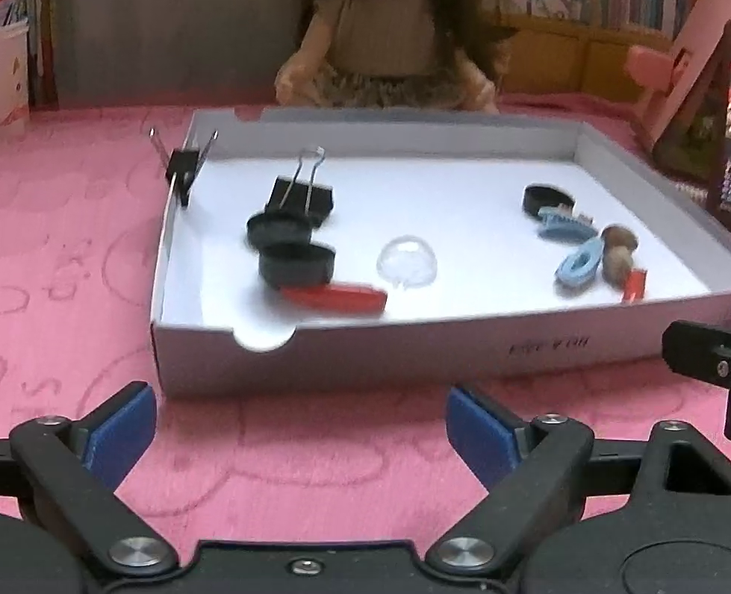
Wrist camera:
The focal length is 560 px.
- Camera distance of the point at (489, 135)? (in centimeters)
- About 39.5 centimeters.
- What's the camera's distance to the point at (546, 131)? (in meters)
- 0.404 meters from the camera.
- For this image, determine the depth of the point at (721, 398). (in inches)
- About 8.6 inches from the camera.
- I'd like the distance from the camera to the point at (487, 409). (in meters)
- 0.122 meters from the camera.
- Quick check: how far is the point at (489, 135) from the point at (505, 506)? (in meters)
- Around 0.361 meters, point to point.
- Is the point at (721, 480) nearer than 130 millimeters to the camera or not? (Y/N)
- Y
